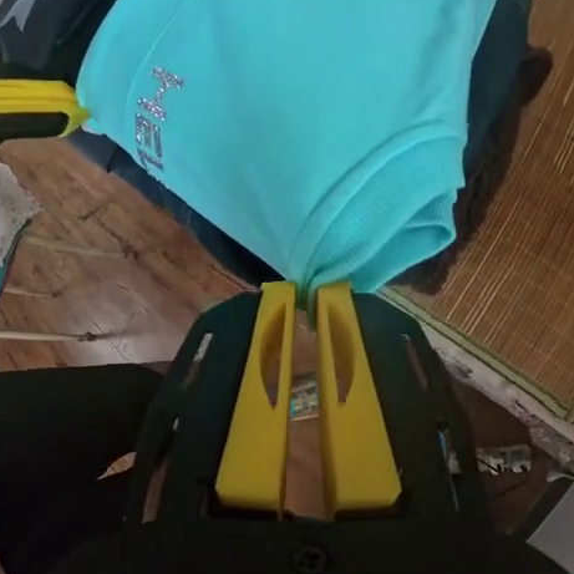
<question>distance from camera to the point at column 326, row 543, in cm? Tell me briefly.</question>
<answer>About 4.6 centimeters.</answer>
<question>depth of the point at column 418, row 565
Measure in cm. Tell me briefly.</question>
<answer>4.2 centimeters or so.</answer>
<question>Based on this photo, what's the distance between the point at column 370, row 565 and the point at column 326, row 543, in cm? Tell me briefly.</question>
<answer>I get 0.8 centimeters.</answer>
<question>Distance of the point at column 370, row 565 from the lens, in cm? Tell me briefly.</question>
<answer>I'd estimate 4.3 centimeters.</answer>
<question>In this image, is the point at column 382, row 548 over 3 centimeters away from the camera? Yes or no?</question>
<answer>Yes</answer>
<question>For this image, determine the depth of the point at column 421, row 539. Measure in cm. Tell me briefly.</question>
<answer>Maybe 4.5 centimeters.</answer>
